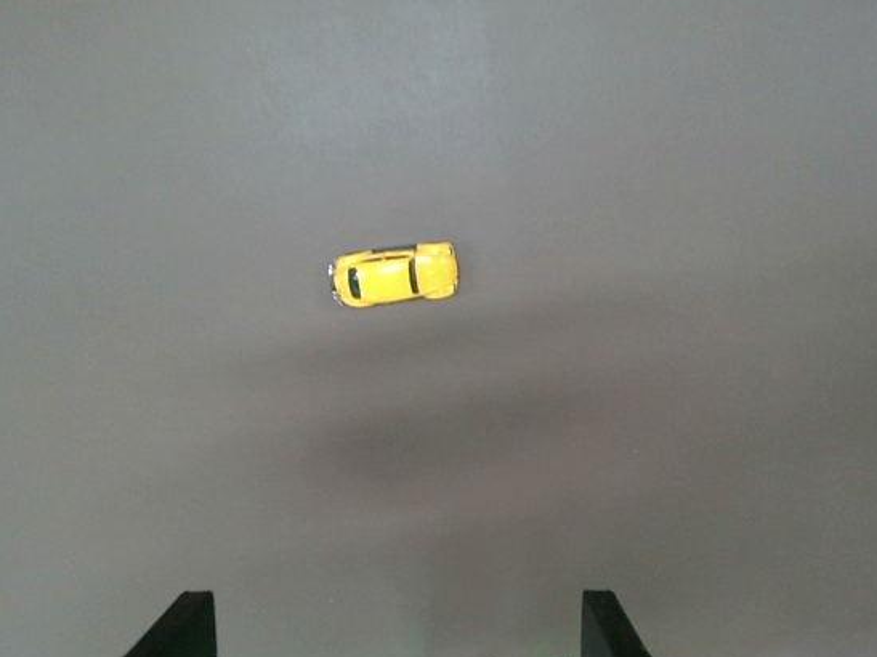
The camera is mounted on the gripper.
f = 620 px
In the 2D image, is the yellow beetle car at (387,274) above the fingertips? Yes.
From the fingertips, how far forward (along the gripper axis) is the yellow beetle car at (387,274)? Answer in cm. Looking down the gripper's axis, the fingertips are behind the yellow beetle car at (387,274) by 36.1cm.
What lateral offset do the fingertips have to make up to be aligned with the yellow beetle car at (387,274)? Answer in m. I need to move sideways to line up with the yellow beetle car at (387,274), and the move is 0.034m to the left.
